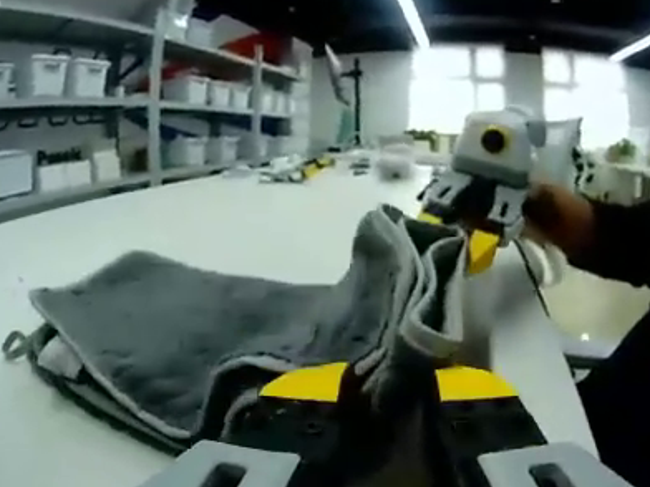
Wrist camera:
pixel (541, 373) range from camera - 0.19 m
depth order pixel (446, 118) vs pixel (385, 159) - farther - Pixel (446, 118)
pixel (168, 280) z-depth - 0.29 m
measured depth of pixel (408, 91) - 5.52 m
measured depth of pixel (277, 121) - 4.70 m
